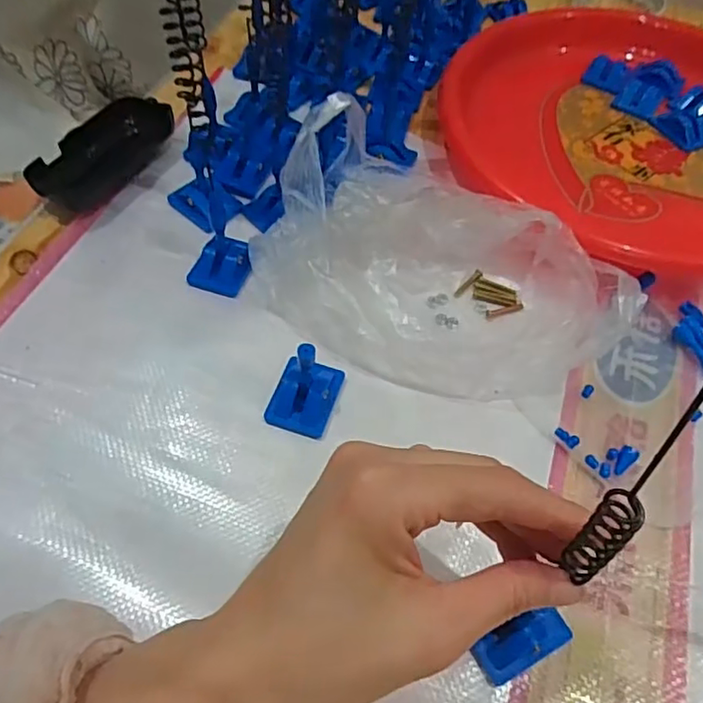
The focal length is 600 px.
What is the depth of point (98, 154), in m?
0.423
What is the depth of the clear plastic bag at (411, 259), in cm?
35.2
